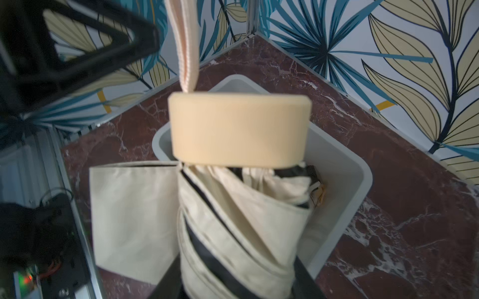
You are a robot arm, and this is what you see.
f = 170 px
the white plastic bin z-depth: 267 millimeters
